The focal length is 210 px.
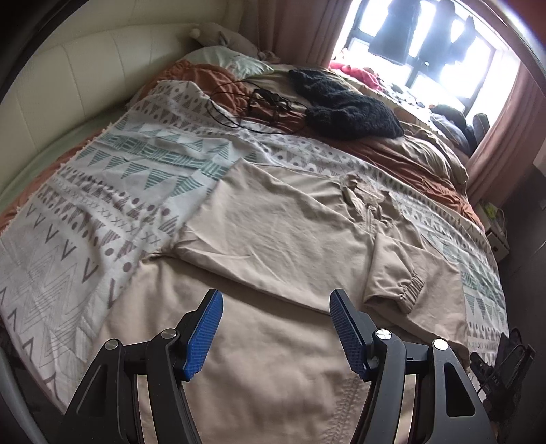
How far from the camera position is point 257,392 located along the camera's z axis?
0.198 m

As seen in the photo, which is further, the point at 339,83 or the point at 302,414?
the point at 339,83

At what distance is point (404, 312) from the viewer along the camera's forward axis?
11.09 inches

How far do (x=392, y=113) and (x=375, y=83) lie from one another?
65.1 cm

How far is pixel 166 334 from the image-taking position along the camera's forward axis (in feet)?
0.241

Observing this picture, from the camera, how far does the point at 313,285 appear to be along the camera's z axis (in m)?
0.324

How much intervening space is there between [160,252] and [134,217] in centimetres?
10.9

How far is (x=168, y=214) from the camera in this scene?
33.3cm

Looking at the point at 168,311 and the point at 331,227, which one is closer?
the point at 168,311

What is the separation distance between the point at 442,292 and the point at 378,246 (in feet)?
0.776

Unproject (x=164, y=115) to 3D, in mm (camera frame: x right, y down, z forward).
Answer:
(-351, -398, 528)

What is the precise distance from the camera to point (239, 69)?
0.639 metres

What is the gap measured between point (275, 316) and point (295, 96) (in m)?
0.890

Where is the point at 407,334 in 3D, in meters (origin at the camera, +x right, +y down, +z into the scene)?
(0.239, 0.171, 0.287)

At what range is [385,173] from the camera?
1.964ft

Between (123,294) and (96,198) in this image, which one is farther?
(96,198)

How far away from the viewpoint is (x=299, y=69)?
2.717 ft
